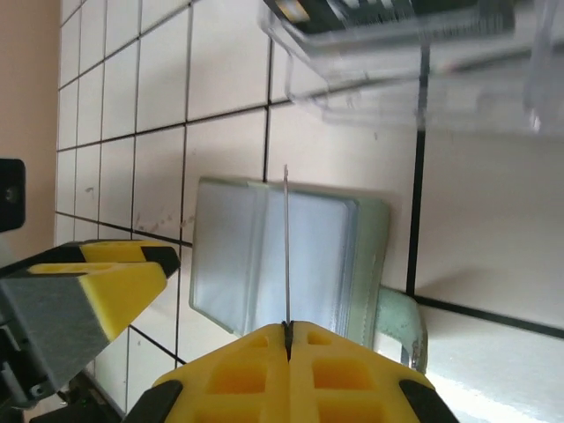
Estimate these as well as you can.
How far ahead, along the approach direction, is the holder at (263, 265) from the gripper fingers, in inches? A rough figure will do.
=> 4 in
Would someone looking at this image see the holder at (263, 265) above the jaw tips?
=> yes
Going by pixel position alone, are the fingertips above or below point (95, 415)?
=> above
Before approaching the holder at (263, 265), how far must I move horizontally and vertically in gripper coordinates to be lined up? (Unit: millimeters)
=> 13 mm to the left, 49 mm down
